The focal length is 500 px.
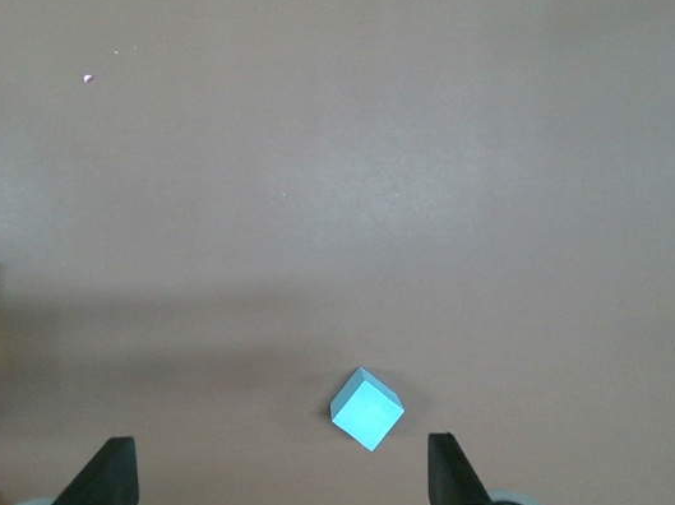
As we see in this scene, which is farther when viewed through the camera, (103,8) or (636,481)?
(636,481)

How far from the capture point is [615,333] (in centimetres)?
62.9

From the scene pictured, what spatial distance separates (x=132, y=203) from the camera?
587 millimetres

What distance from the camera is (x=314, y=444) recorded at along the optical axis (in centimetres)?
61.2

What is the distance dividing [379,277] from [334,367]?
12.5cm

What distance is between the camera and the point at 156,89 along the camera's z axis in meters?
0.583

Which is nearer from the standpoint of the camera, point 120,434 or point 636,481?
point 120,434

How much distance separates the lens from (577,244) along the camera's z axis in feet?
2.036

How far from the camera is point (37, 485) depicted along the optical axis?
0.593m

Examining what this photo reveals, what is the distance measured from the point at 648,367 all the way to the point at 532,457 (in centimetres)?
18.5

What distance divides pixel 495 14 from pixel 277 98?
0.925ft

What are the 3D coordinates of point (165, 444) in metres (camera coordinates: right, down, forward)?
(-0.215, 0.240, 0.601)

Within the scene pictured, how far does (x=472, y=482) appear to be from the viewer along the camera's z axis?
0.392ft

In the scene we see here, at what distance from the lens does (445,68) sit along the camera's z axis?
603 millimetres

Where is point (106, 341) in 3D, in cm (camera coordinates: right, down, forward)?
(-28.4, 10.9, 59.2)

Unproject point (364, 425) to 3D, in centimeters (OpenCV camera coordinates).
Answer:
(3.0, 19.6, 55.7)

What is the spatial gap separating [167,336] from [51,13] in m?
0.409

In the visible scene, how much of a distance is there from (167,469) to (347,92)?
0.516m

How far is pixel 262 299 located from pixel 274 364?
0.082 meters

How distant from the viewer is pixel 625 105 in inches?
24.29
